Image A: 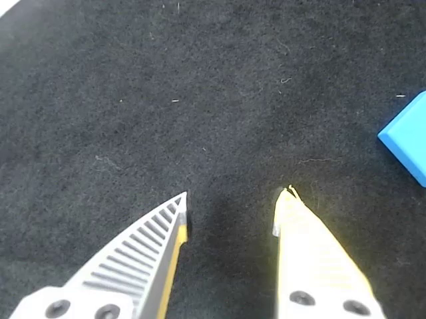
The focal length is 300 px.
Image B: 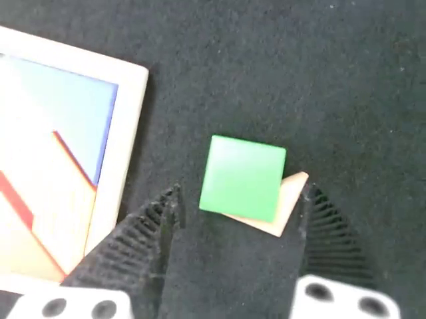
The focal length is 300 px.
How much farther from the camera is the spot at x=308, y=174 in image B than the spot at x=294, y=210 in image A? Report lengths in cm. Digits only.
3.7
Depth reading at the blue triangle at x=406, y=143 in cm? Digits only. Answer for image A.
14.1
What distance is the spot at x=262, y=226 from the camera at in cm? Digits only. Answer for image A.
14.5
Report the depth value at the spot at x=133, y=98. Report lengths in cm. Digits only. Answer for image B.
14.0
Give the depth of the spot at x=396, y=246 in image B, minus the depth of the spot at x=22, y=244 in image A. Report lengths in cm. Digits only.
2.3
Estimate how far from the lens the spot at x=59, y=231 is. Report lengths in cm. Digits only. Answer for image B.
14.5
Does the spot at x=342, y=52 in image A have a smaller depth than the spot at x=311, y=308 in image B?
No.
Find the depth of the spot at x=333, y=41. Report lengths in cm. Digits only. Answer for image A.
15.7
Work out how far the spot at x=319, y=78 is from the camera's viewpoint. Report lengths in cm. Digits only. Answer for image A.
15.5
